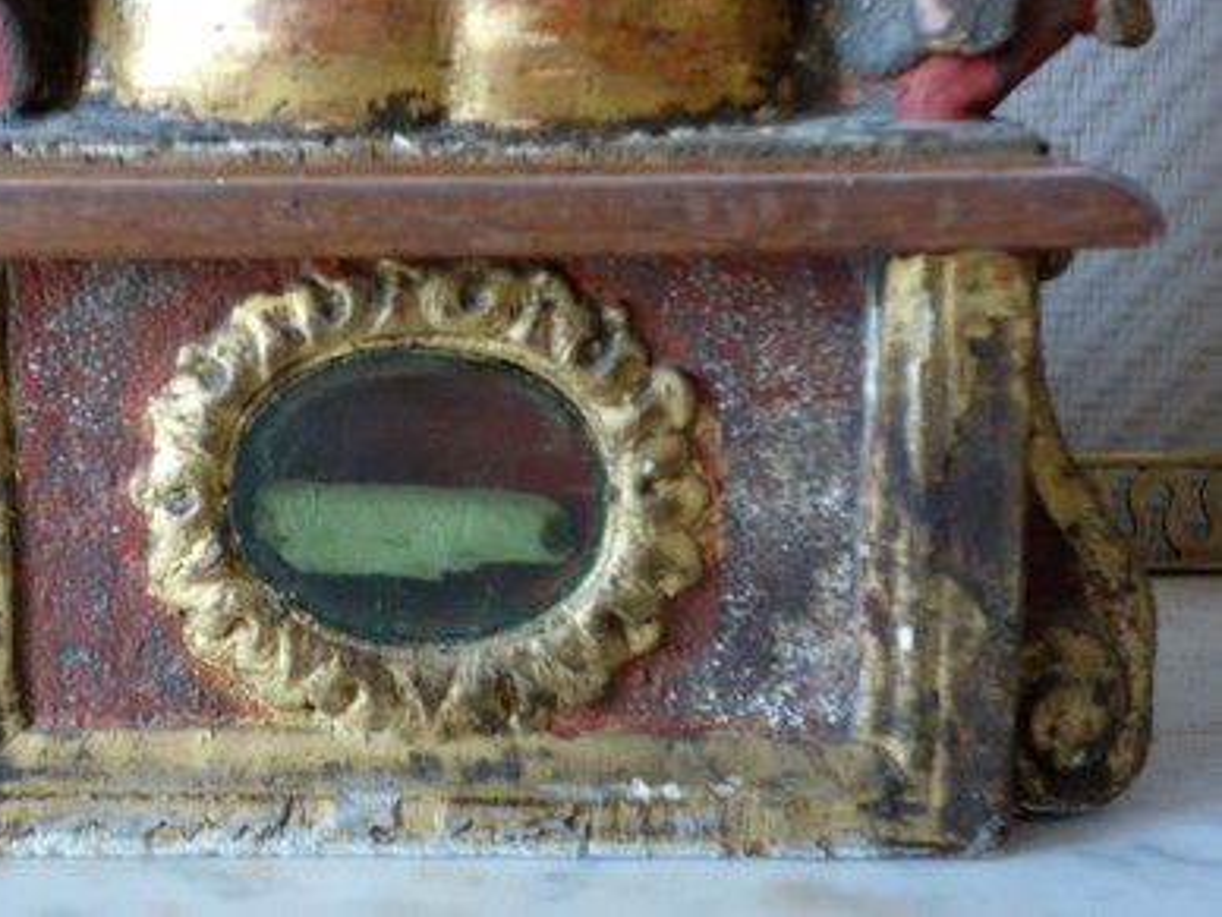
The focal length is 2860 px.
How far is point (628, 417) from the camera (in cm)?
53.1
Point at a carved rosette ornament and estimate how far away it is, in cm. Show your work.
Position in the image: (439, 326)
Edges: (143, 508), (710, 483)
Size in pixels = sqrt((710 - 143)^2 + (508 - 483)^2) = 568 px
Real size ≈ 10.6 cm
Distance from the camera = focal length * real size / size in pixels = 2860 * 10.6 / 568 = 53.4 cm
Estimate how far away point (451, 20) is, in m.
0.538
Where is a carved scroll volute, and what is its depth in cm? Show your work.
Position in the image: (1078, 634)
Edges: (1037, 357), (1091, 805)
Size in pixels = sqrt((1091 - 1037)^2 + (805 - 357)^2) = 451 px
Real size ≈ 8.6 cm
Distance from the camera = focal length * real size / size in pixels = 2860 * 8.6 / 451 = 54.5 cm
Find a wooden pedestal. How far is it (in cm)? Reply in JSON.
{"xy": [603, 269], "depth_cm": 53.3}
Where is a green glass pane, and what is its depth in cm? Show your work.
Position in the image: (417, 496)
Edges: (231, 490), (603, 502)
Size in pixels = sqrt((603 - 231)^2 + (502 - 490)^2) = 372 px
Real size ≈ 7.0 cm
Distance from the camera = focal length * real size / size in pixels = 2860 * 7.0 / 372 = 53.8 cm
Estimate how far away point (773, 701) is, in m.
0.544
